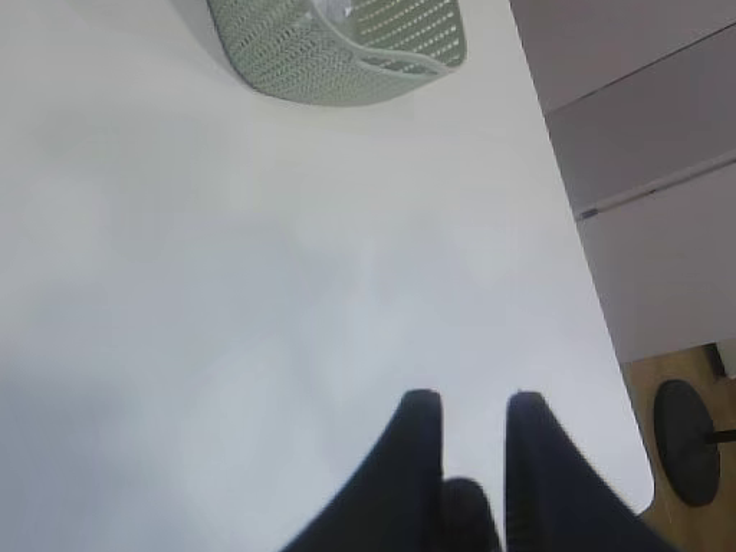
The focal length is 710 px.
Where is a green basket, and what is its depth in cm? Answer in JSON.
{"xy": [407, 40], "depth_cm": 52.3}
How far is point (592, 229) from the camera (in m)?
1.81
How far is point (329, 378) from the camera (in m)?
0.43
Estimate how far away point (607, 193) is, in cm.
177.7
